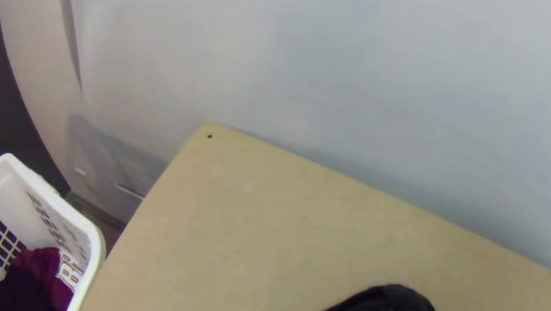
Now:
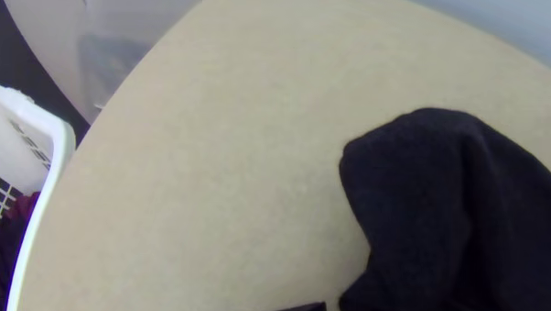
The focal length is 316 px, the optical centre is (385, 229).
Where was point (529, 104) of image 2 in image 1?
[376, 233]
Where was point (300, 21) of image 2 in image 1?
[242, 182]
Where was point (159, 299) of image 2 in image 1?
out of view
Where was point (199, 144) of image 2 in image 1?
[191, 262]
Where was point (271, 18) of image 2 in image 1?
[225, 178]
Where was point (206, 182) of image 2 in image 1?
[196, 284]
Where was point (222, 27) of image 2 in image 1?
[196, 181]
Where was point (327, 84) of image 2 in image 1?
[255, 232]
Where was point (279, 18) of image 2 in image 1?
[230, 179]
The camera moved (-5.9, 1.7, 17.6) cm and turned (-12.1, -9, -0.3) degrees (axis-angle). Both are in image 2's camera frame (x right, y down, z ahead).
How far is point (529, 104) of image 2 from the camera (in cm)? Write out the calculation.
Same point in image 1: (376, 233)
Lens distortion: too large to triangulate
Depth by eye: about 20.8 cm
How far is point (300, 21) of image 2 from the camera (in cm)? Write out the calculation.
Same point in image 1: (242, 182)
Lens distortion: too large to triangulate
Depth by eye: about 19.3 cm
